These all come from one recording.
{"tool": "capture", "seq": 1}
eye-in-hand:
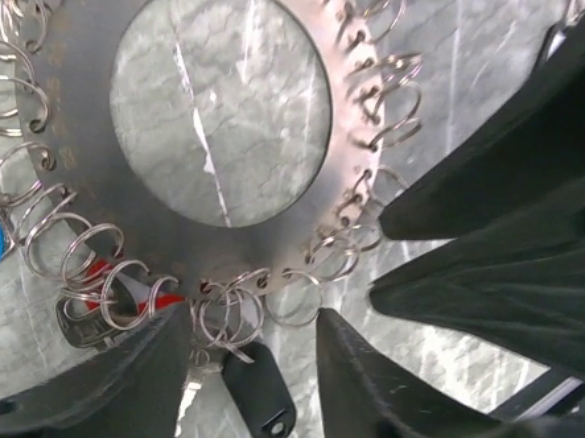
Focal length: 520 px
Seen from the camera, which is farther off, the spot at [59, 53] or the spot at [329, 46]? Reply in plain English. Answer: The spot at [329, 46] is more distant.
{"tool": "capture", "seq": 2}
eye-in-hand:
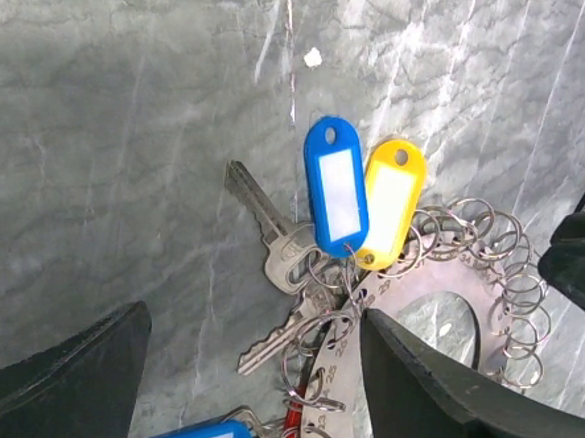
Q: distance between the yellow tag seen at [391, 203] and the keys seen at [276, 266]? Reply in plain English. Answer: Roughly 50 millimeters.
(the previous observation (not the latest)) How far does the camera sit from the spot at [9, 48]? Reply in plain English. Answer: Close to 152 millimeters.
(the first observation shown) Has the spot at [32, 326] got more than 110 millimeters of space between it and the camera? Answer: Yes.
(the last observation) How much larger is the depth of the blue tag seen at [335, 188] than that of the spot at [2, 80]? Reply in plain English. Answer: By about 60 millimeters.
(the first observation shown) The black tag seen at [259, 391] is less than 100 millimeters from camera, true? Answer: No.
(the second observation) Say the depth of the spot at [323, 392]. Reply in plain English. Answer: Around 201 millimeters.
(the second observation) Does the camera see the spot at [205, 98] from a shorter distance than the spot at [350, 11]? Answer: Yes.
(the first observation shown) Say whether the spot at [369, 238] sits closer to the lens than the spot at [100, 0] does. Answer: No.
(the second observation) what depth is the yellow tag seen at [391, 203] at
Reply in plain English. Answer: Somewhere near 192 millimeters.
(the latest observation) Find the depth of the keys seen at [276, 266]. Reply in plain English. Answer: Roughly 176 millimeters from the viewpoint.
